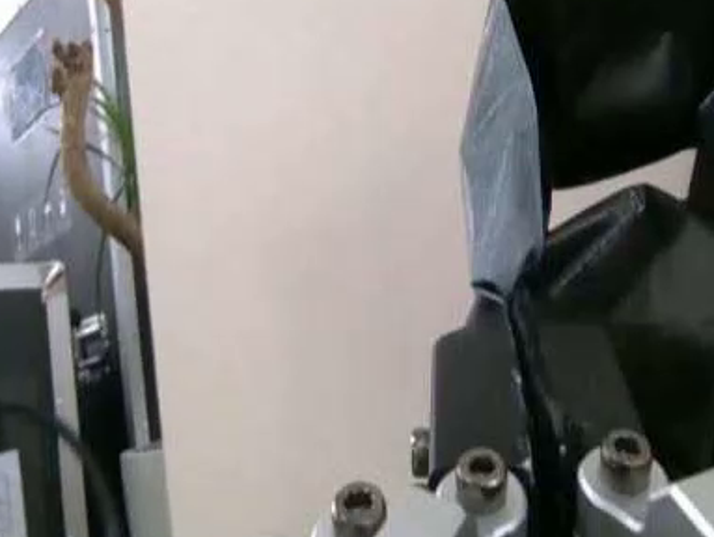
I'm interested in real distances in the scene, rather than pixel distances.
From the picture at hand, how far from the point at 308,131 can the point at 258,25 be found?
10.1 centimetres

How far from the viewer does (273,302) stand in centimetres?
56.6

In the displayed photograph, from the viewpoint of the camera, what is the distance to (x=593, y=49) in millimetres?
163

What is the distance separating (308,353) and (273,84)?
0.600 ft

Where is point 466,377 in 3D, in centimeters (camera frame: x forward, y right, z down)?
(11.4, 2.1, 1.6)

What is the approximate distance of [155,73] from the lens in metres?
0.692

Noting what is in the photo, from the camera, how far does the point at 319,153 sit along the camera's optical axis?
0.522 meters

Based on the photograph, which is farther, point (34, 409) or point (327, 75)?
point (34, 409)

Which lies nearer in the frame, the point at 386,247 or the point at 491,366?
the point at 491,366

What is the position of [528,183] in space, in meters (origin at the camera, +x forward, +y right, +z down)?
(0.144, 0.042, -0.016)

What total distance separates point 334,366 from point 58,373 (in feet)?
2.096

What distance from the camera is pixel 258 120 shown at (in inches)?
22.72

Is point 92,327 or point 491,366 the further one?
point 92,327

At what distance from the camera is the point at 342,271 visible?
0.504m

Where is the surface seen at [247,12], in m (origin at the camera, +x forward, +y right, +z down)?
(0.586, -0.099, -0.177)

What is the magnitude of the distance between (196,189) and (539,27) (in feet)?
1.749

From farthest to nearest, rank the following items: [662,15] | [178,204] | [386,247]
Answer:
[178,204], [386,247], [662,15]

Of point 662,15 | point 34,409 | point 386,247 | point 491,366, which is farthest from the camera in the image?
point 34,409

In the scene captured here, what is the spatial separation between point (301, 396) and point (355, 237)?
0.402 feet

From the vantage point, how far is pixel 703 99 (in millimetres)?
170

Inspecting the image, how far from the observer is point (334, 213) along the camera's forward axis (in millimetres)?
510

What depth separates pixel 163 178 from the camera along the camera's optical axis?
0.688 m
